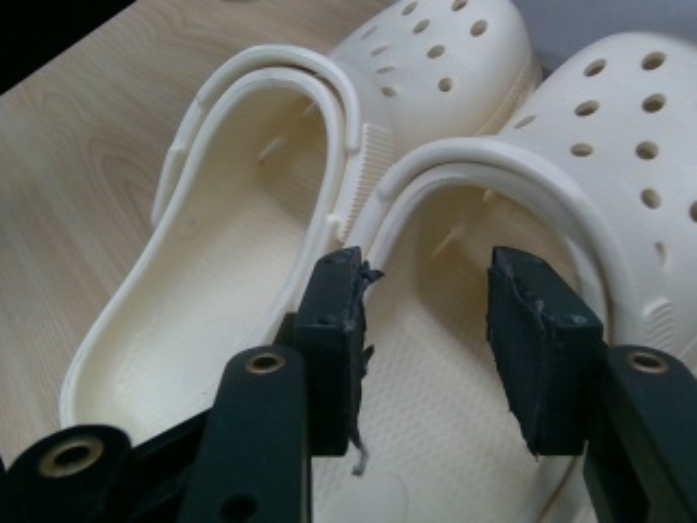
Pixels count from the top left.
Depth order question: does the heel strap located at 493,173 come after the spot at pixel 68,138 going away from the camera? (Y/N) N
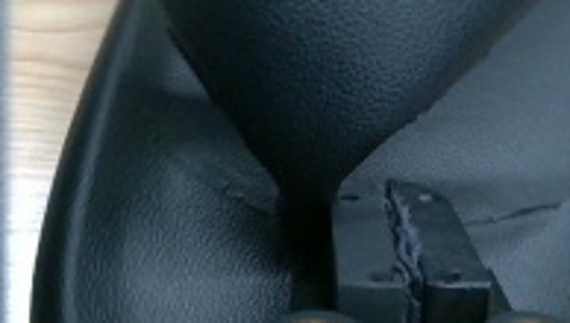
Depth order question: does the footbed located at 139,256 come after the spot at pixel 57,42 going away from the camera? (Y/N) N
